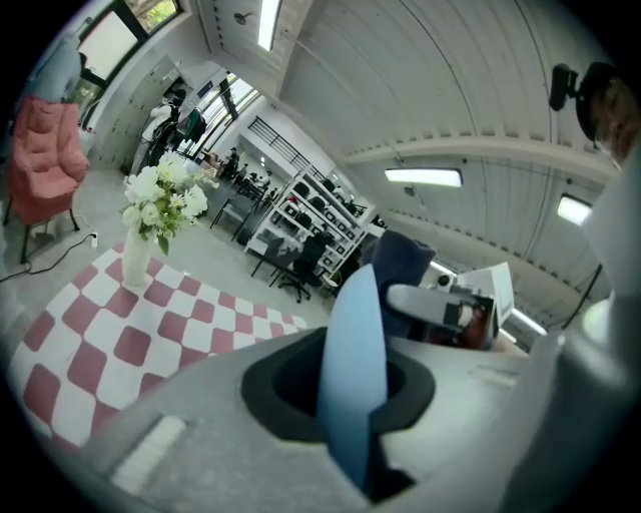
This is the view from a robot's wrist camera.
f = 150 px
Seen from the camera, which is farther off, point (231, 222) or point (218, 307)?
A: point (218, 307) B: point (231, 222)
B
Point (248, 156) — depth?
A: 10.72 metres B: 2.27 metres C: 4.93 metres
C
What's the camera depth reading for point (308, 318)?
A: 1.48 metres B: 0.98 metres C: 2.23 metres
C
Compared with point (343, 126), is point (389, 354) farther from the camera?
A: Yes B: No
B
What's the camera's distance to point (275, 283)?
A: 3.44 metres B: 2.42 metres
B
